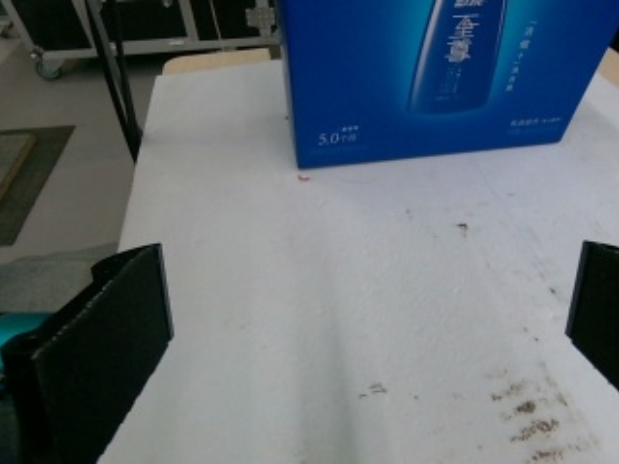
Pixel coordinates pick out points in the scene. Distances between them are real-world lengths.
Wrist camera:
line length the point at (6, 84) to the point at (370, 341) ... 219 cm
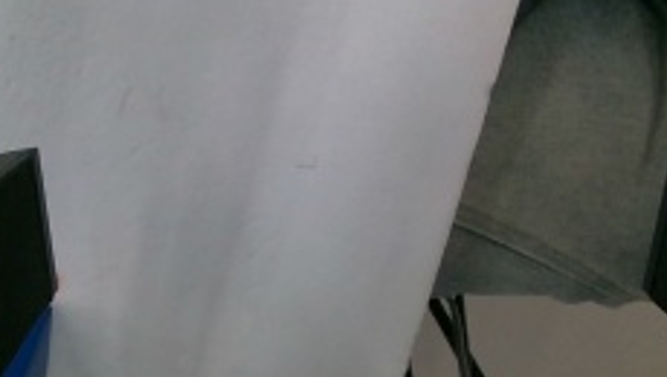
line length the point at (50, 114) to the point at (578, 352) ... 108 cm
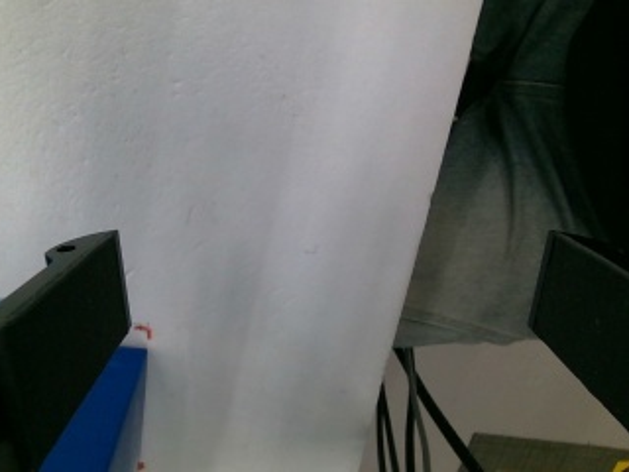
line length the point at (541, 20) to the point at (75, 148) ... 34 cm
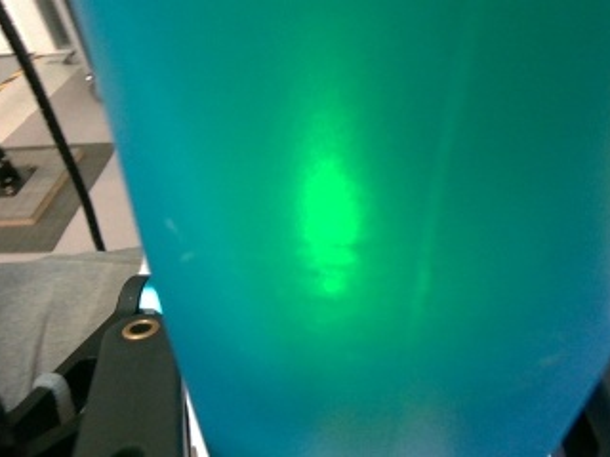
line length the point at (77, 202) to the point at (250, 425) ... 147 cm
